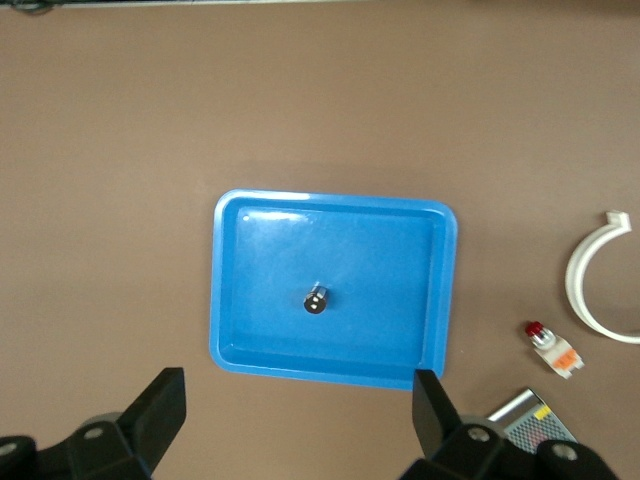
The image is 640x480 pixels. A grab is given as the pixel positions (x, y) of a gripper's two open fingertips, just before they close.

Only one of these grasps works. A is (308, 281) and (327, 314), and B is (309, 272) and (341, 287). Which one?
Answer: A

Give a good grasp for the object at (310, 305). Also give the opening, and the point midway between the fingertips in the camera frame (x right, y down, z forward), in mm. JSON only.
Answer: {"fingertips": [[301, 291], [333, 305]], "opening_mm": 50, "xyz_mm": [-8, 77, 550]}

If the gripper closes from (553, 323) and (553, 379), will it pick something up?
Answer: Yes

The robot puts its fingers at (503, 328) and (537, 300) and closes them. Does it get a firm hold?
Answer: No

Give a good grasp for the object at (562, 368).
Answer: [[532, 359], [564, 332]]

